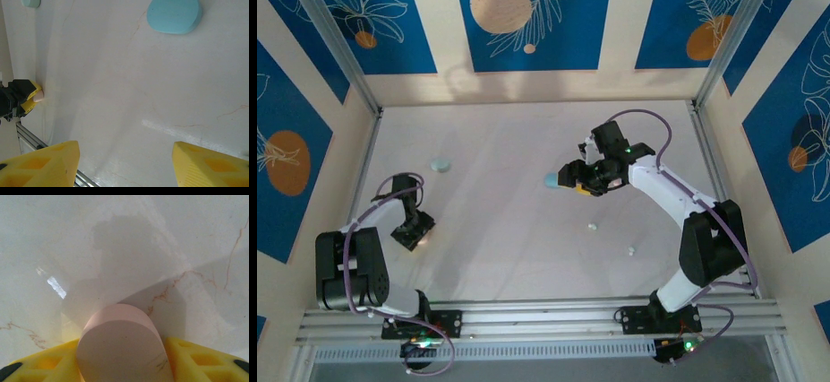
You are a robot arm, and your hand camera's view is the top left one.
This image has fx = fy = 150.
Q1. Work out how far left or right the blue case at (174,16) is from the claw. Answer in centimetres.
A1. right by 5.2 cm

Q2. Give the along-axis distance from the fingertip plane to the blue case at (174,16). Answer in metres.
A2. ~0.115 m

